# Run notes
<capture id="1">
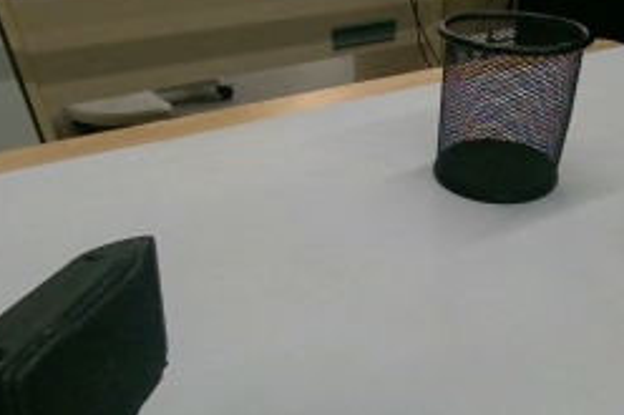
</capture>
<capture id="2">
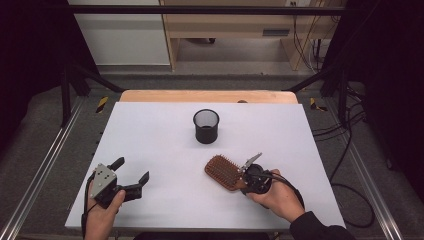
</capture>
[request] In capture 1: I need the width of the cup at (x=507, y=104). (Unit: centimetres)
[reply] 7.7 cm
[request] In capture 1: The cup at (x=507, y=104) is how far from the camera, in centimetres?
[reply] 30.7 cm
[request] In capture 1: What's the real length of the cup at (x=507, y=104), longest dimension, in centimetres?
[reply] 12.6 cm
